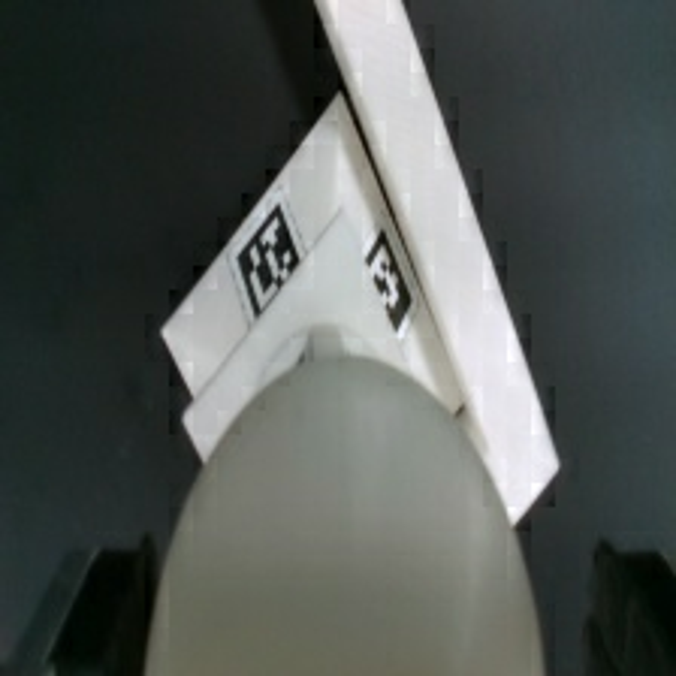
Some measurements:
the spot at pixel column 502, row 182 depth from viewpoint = 7.5in
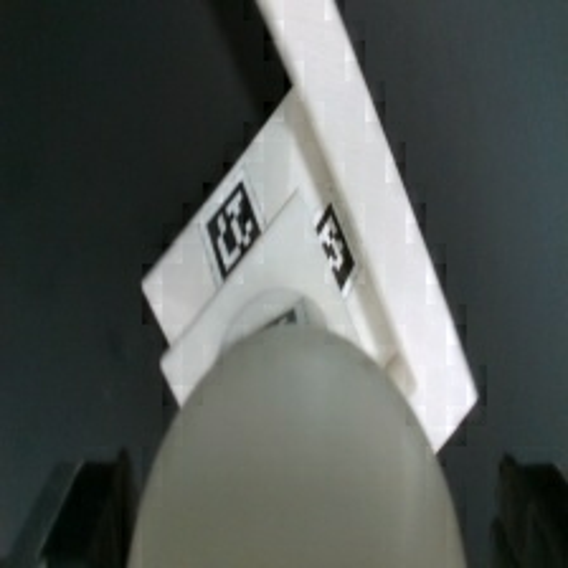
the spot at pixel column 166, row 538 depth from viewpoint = 2.7in
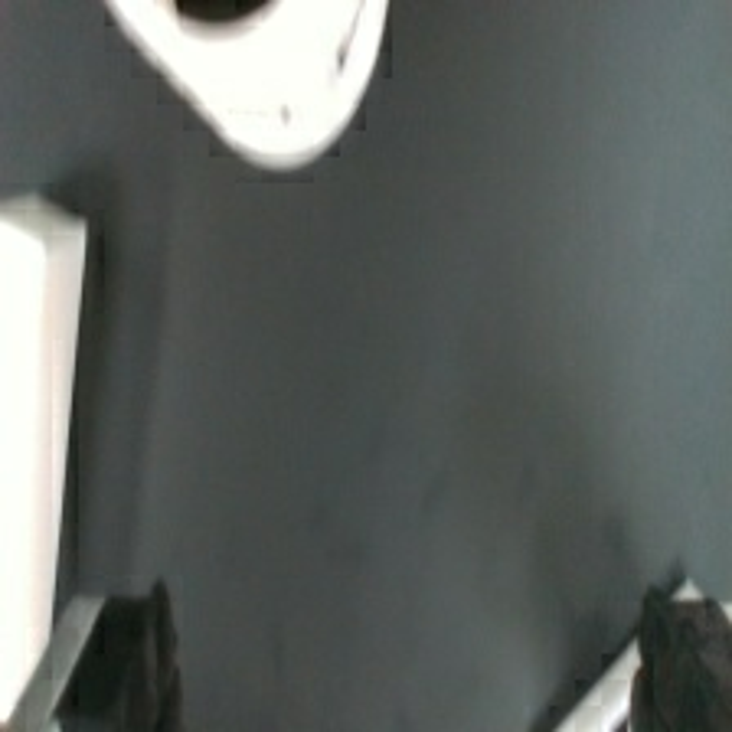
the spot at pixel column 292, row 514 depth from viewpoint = 9.0in
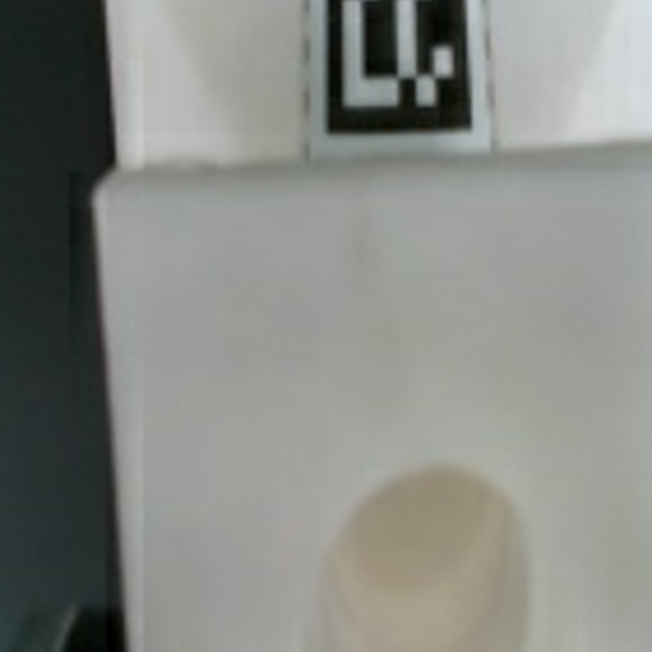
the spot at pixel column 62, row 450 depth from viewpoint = 5.4in
